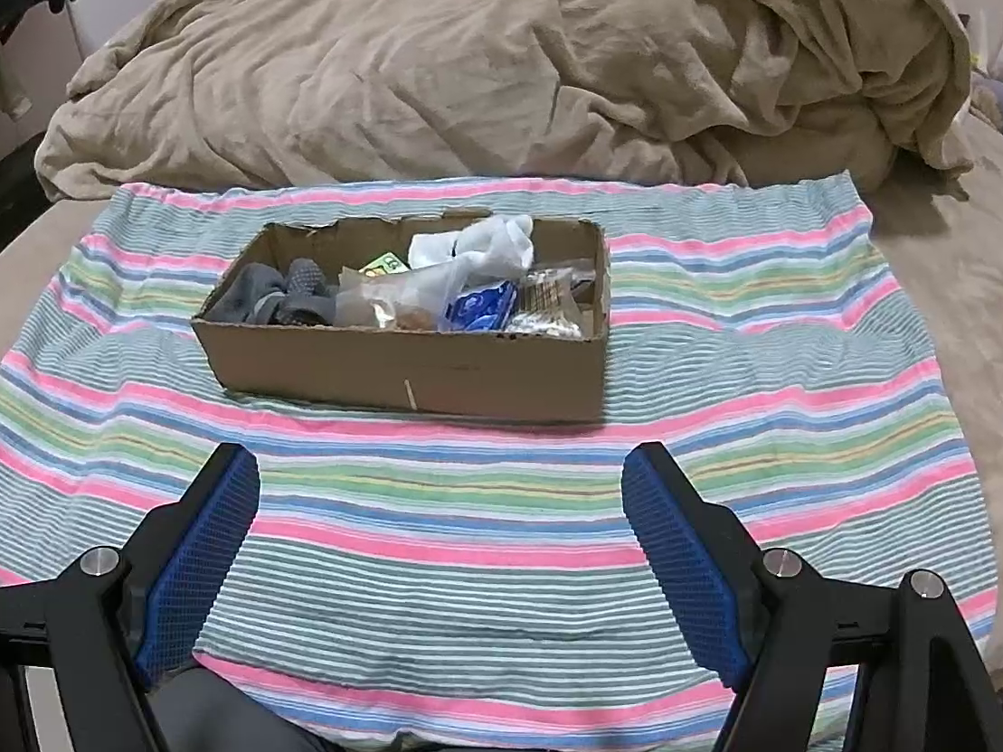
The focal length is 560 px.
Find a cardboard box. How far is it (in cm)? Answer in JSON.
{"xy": [496, 376], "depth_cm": 30.6}
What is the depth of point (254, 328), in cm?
31.8
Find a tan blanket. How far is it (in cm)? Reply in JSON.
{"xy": [737, 17], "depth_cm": 42.5}
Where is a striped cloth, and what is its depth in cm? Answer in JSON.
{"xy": [430, 580], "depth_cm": 25.7}
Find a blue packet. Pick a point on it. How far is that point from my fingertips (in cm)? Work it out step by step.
Where the fingertips would meet: pixel (445, 452), depth ≈ 12.9 cm
Blue packet: pixel (486, 311), depth ≈ 33.5 cm
Ahead = object depth - fingertip depth = 33.5 - 12.9 = 20.6 cm
Right of the fingertips ≈ 2.6 cm
Down from the fingertips ≈ -2.9 cm
Total distance = sqrt(ahead^2 + right^2 + down^2) = sqrt(20.6^2 + 2.6^2 + (-2.9)^2) = 21.0 cm
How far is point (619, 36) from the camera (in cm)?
46.2
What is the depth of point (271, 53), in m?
0.66
